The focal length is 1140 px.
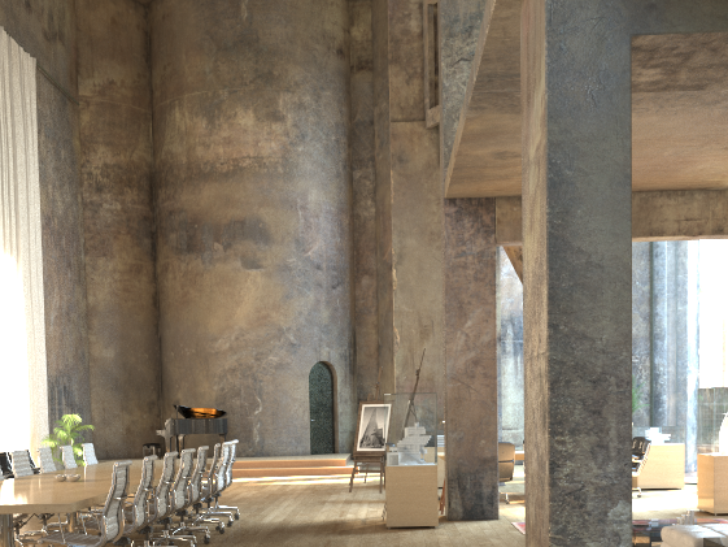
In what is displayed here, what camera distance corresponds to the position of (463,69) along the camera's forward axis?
14246 mm

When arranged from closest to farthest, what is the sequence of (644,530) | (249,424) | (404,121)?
(644,530) → (404,121) → (249,424)

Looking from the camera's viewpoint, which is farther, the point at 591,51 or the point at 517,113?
the point at 517,113

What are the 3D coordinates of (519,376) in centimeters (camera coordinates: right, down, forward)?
(370, 242, 2727)

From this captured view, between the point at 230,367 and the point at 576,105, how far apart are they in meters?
21.7

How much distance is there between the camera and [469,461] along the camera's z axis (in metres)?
13.7

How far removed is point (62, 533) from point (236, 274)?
19731mm

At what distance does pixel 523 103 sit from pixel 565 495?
2.52m

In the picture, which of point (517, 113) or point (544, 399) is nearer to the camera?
point (544, 399)

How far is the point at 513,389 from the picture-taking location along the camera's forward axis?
2718 cm

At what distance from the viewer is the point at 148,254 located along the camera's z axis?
2923cm

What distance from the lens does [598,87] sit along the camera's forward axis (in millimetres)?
6330

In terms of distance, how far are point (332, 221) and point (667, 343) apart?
21.1 metres

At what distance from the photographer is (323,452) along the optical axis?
27.9m

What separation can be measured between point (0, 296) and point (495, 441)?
11041 mm

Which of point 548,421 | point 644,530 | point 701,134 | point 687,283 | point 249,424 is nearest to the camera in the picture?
point 548,421

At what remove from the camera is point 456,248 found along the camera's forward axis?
1400cm

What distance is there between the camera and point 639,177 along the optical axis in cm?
1315

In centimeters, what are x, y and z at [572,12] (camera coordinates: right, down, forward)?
(108, -132, 638)

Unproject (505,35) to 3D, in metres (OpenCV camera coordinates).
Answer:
(0.95, -1.56, 8.22)

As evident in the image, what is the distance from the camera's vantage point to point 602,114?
6.31 metres

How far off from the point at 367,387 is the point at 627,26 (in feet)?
76.1

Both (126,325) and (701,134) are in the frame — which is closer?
(701,134)
